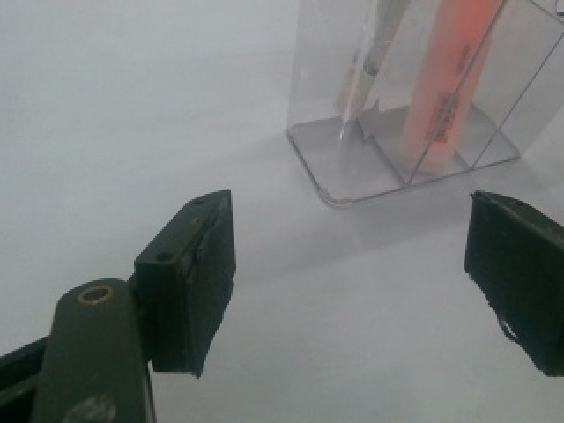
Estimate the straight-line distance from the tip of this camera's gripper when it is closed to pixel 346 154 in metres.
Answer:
0.05

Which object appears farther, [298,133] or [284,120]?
[284,120]

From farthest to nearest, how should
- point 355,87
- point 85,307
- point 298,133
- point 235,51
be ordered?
point 235,51 > point 298,133 > point 355,87 > point 85,307

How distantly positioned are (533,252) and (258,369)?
91 mm

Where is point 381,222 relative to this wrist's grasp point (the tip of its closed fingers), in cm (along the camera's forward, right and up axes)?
(6.0, 2.6, 0.1)

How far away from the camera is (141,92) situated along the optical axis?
213 millimetres

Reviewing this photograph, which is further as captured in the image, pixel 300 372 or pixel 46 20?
pixel 46 20

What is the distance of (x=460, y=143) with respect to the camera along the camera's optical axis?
170 mm

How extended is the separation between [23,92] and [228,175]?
0.12 m

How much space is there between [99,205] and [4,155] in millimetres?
53

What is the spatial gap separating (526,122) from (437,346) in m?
0.12

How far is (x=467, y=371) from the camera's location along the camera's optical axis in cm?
13.2

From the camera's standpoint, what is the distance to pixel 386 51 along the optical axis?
115 millimetres

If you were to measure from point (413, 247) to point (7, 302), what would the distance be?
0.15 metres

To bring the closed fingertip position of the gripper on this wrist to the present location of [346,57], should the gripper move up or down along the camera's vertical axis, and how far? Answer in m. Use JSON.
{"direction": "up", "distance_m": 0.058}

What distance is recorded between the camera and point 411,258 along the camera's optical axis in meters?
0.16

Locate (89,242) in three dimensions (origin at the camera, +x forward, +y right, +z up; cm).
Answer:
(15.3, -7.4, -1.2)

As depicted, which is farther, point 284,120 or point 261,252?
point 284,120

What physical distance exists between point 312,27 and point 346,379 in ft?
0.43

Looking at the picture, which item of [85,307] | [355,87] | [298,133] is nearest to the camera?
[85,307]

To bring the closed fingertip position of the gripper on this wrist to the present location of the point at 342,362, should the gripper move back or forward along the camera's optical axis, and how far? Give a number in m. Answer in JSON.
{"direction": "forward", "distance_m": 0.020}

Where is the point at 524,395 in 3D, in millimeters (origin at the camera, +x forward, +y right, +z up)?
(128, 86, -65)

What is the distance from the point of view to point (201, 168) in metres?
0.18

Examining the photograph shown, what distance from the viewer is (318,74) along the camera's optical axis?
0.15 meters

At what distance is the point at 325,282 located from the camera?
0.492 feet

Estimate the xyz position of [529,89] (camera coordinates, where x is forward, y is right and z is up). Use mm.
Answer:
(155, 106, 53)

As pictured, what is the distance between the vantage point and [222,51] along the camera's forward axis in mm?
246
